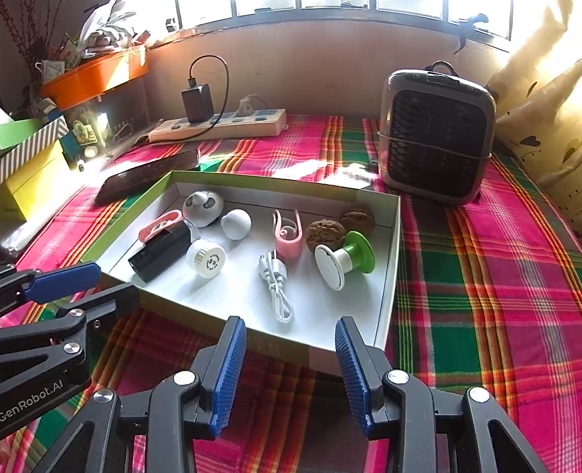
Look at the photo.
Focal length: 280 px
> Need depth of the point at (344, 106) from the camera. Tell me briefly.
The point at (344, 106) lies at roughly 50 cm from the camera.
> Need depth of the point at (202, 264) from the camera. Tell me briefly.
The point at (202, 264) lies at roughly 20 cm from the camera.
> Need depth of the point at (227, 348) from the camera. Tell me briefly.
The point at (227, 348) lies at roughly 9 cm from the camera.
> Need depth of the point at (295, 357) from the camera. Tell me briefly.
The point at (295, 357) lies at roughly 15 cm from the camera.
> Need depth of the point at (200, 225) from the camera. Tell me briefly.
The point at (200, 225) lies at roughly 25 cm from the camera.
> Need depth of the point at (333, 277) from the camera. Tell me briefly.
The point at (333, 277) lies at roughly 19 cm from the camera.
